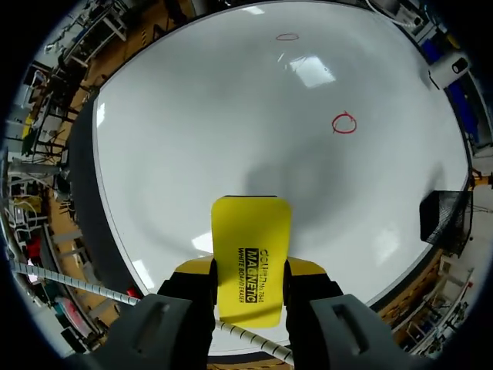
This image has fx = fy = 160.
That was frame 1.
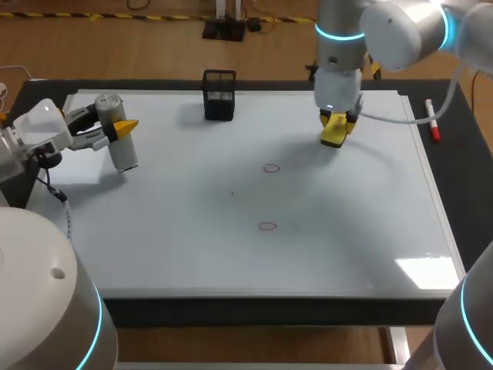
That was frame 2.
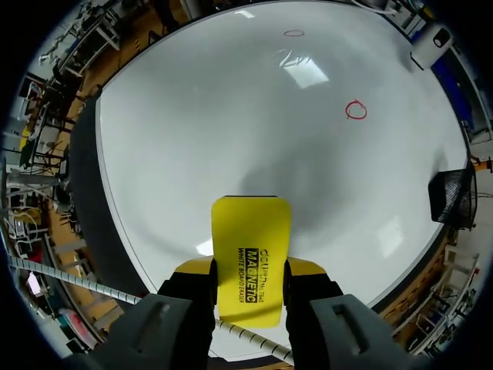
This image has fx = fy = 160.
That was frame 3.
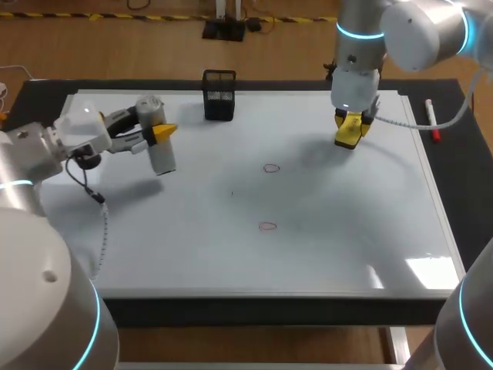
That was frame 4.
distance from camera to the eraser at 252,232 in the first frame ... 91 millimetres
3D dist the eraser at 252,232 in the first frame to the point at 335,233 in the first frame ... 120 millimetres
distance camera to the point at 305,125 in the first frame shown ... 162 millimetres
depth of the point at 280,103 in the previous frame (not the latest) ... 162 millimetres
